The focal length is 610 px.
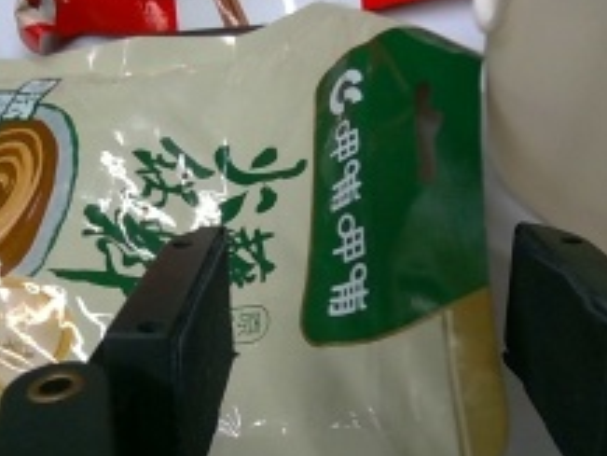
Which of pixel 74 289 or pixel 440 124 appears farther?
pixel 74 289

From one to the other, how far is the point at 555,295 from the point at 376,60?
0.254 ft

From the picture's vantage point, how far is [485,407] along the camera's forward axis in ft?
0.320

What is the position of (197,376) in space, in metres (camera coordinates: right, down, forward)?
(-0.013, 0.019, 0.077)

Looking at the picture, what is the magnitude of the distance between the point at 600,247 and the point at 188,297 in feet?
0.232

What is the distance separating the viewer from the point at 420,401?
10.4 cm

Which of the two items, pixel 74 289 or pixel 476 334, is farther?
pixel 74 289

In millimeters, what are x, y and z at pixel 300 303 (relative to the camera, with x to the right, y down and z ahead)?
(0, 16, 132)

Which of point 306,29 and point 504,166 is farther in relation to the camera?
point 306,29

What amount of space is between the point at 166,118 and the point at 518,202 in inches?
3.85

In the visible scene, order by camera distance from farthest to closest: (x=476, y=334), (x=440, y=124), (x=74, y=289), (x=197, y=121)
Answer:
(x=197, y=121), (x=74, y=289), (x=440, y=124), (x=476, y=334)

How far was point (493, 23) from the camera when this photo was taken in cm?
10.1

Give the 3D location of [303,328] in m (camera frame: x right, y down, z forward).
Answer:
(0.000, 0.021, 0.128)

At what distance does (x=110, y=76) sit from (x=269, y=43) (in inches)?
1.97

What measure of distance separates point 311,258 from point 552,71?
0.064m

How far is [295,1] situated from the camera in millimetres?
187

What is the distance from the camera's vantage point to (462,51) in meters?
0.128

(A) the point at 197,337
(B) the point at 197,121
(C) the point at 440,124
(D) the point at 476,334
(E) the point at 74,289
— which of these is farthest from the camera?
(B) the point at 197,121

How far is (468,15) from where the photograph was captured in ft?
0.579

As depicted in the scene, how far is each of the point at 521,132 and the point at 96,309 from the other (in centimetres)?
10.2

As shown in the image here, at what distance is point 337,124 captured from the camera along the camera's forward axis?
0.144 meters

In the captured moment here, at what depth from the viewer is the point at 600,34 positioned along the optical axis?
0.081 meters

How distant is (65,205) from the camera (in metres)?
0.155
